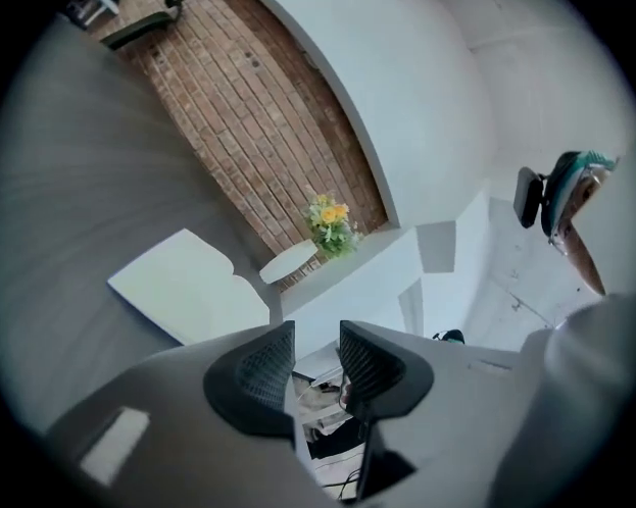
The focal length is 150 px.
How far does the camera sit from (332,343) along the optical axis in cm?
127.9

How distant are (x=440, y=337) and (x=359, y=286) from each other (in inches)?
41.25

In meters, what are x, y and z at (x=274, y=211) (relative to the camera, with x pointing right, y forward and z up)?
(-0.208, 0.699, 0.201)

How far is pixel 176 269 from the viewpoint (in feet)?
0.64

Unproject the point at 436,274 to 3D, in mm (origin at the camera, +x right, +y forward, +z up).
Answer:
(965, 1077, -176)

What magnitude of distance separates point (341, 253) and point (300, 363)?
4.706 ft

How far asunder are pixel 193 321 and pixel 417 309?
1.76m

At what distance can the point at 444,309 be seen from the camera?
147.3 centimetres

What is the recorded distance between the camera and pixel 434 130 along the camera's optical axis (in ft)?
1.93

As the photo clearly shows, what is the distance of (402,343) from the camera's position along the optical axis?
68 millimetres

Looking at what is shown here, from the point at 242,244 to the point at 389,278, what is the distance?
779mm

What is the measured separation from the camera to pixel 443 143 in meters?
0.64

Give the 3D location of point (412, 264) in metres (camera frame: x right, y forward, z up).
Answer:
(0.582, 0.861, -0.068)

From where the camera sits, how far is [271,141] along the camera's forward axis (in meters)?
0.56

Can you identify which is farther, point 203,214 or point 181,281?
point 203,214

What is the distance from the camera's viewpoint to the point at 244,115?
18.95 inches

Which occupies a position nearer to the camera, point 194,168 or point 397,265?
point 194,168

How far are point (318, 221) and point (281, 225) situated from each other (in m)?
0.34

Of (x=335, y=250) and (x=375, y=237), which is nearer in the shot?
(x=335, y=250)

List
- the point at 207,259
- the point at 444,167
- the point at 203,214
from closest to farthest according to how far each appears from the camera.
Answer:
the point at 207,259
the point at 203,214
the point at 444,167

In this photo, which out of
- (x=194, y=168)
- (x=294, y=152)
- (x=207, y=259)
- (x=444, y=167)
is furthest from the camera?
(x=444, y=167)

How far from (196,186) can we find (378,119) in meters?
0.76

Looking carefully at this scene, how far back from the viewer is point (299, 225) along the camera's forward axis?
76.7cm
